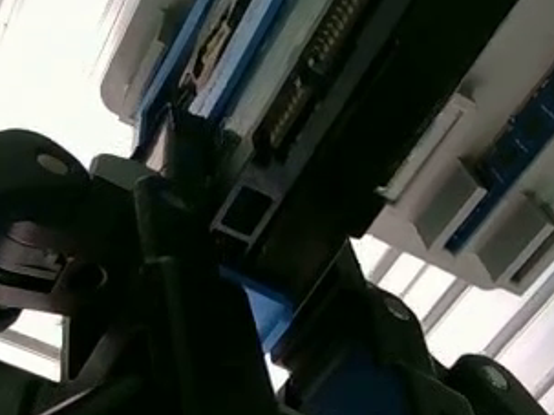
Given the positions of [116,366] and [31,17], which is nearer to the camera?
[116,366]

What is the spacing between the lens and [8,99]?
0.299 meters

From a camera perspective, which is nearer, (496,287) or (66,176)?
(66,176)

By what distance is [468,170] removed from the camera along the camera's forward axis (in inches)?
12.32

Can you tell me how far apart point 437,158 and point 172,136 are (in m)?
0.194

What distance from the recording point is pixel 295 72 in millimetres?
112

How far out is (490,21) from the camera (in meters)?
0.099

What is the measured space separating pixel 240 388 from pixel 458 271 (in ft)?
0.931

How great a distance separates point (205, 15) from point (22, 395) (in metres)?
1.353

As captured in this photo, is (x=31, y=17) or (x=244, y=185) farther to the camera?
(x=31, y=17)

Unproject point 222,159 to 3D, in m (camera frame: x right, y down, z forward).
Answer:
(-0.010, -0.008, 0.127)

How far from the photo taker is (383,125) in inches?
4.15

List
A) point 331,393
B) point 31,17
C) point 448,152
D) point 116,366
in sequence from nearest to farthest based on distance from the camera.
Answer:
point 116,366
point 331,393
point 31,17
point 448,152

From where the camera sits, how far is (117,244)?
110 millimetres

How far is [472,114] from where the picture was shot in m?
0.299

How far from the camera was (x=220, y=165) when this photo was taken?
0.414ft

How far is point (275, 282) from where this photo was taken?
0.384 feet

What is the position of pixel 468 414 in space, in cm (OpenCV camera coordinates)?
(2.5, 2.8, 9.9)

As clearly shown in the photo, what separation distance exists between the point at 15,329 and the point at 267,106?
0.284 metres

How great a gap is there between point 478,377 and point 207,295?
0.168 ft

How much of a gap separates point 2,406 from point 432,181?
1.312 m

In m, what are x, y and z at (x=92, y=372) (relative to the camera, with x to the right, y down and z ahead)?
(-0.025, 0.023, 0.097)

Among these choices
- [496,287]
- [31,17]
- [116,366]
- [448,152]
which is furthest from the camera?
[496,287]
